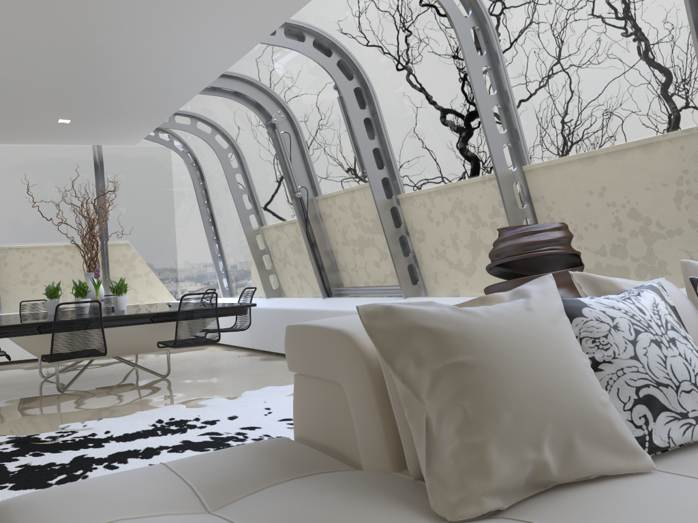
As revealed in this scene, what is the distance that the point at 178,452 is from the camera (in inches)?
140

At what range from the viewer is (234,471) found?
5.36 feet

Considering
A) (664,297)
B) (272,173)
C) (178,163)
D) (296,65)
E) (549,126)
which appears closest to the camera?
(664,297)

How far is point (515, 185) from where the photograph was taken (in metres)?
4.70

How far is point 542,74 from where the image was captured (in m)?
4.29

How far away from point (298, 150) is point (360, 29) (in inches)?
79.0

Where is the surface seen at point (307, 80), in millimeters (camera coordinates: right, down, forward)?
(-438, -1890, 6314)

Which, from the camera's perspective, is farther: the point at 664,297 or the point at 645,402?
the point at 664,297

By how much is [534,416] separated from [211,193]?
8.76 metres

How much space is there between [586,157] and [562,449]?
3232mm

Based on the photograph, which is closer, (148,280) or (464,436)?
(464,436)

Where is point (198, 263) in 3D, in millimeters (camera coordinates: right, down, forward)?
(-2485, 28, 9993)

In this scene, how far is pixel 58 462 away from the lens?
350cm

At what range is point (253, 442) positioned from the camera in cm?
192

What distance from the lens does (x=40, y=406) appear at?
536cm

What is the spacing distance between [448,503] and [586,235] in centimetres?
349

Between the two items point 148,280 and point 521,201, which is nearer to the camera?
point 521,201

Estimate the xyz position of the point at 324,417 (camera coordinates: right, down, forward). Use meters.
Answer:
(-0.08, 0.49, 1.89)

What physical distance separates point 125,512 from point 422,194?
452cm

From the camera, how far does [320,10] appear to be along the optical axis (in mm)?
5121

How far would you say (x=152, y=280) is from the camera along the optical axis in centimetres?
974

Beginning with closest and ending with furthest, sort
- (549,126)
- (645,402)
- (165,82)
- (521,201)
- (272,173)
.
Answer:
(645,402) → (549,126) → (521,201) → (165,82) → (272,173)

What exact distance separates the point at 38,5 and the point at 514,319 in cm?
396
